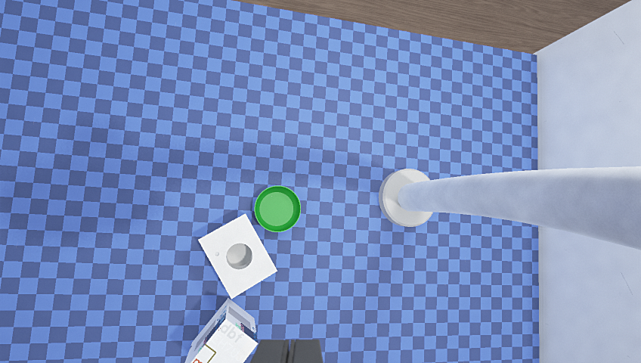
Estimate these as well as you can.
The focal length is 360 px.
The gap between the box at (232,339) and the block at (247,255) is 1cm.
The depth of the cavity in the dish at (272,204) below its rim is 2cm.
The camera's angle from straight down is 14°.
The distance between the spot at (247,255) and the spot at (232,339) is 12cm.
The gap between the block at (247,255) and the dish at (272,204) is 1cm.
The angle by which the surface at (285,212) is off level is 0°.
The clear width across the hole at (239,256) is 3cm.
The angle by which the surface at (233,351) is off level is 0°.
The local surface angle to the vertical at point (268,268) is 90°.
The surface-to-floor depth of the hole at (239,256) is 3cm.
